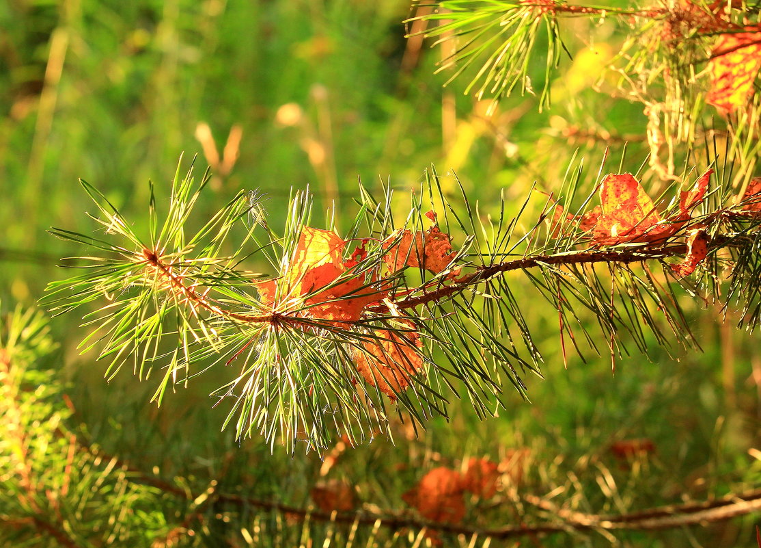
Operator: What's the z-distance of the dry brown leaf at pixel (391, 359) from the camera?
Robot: approximately 16.8 in
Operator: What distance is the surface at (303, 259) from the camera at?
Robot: approximately 16.5 in
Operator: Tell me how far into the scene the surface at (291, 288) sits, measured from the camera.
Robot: approximately 16.0 in
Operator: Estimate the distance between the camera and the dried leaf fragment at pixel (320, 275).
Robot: approximately 16.2 in
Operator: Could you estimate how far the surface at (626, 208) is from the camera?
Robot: approximately 16.5 in
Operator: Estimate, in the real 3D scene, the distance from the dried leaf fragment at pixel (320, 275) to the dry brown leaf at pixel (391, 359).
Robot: approximately 1.8 in
